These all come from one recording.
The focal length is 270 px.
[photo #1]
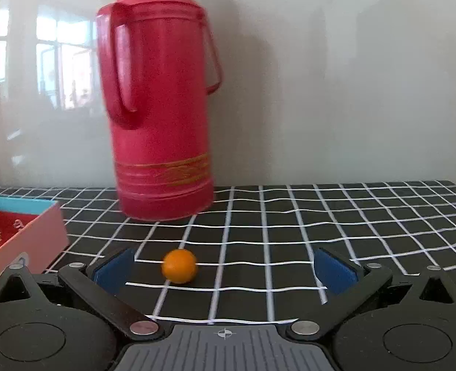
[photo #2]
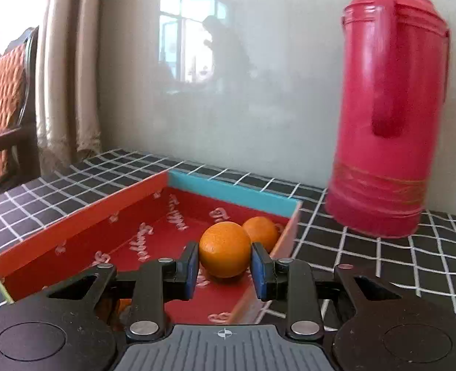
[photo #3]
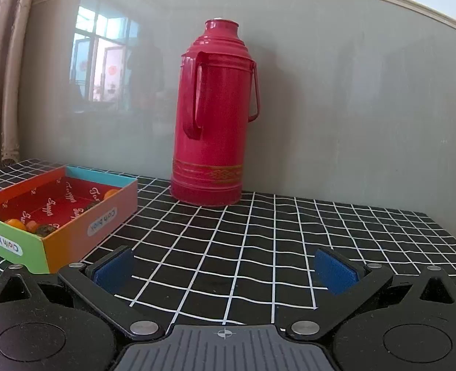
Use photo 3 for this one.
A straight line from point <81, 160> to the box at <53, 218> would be 392 mm long.
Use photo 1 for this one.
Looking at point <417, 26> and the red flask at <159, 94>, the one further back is point <417, 26>.
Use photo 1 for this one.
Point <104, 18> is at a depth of 245 mm.
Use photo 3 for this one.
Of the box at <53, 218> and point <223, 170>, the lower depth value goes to the box at <53, 218>.
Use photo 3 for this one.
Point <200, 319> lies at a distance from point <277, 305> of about 87 mm.
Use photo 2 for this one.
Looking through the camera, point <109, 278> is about 80 mm away.
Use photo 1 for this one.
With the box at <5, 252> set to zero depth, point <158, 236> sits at 138 mm.
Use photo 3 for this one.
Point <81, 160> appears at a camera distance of 722 mm.
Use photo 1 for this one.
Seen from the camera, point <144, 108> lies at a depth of 315 mm.
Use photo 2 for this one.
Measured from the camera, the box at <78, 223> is 226 mm away.
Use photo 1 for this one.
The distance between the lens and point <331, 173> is 483 mm.
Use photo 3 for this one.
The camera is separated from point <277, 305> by 276 mm.
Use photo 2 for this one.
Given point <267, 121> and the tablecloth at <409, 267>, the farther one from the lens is point <267, 121>.
